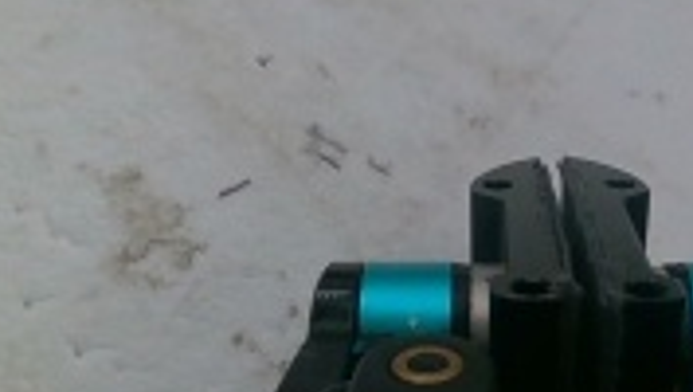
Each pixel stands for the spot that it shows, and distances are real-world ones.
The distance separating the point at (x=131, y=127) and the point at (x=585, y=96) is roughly 8cm.
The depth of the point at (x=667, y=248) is 13cm.
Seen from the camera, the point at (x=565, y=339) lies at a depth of 8cm.
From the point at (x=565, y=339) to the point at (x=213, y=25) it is 10cm.
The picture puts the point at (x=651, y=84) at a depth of 15cm.
